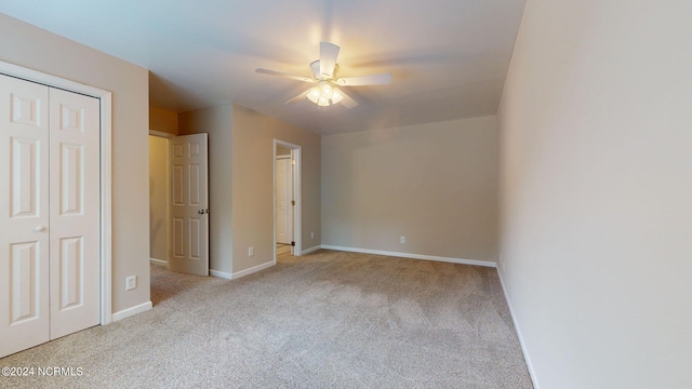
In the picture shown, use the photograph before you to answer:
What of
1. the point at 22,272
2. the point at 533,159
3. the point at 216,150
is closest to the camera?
the point at 533,159

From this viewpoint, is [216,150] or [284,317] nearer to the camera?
[284,317]

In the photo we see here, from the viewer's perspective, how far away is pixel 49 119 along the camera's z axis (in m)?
2.02

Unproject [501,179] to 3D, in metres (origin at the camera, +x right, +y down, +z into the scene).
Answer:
(1.96, -0.18, 3.31)

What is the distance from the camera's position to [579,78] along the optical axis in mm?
927

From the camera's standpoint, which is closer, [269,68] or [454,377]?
[454,377]

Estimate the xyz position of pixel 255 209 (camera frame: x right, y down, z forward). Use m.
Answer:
(-1.33, 0.22, 3.88)

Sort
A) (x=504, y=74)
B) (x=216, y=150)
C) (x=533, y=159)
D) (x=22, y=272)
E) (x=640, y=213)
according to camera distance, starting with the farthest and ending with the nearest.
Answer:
(x=216, y=150) > (x=504, y=74) > (x=22, y=272) > (x=533, y=159) > (x=640, y=213)

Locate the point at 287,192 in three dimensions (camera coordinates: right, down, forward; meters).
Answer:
(-1.35, -0.04, 6.02)

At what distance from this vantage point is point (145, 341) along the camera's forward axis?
2.03 meters

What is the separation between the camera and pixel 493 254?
13.4 ft

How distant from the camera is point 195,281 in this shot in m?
3.42

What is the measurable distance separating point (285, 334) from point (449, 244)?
3.18 metres

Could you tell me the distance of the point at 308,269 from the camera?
399 centimetres

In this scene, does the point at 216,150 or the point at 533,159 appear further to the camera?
the point at 216,150

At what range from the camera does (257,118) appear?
153 inches

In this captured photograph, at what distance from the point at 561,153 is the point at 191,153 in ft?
13.3

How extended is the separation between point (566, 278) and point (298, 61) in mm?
2446

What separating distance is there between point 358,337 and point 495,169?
3.30 meters

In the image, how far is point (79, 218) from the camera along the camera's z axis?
2180mm

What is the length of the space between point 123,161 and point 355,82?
225cm

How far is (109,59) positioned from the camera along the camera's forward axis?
2344 millimetres

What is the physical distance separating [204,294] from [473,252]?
3.85 m
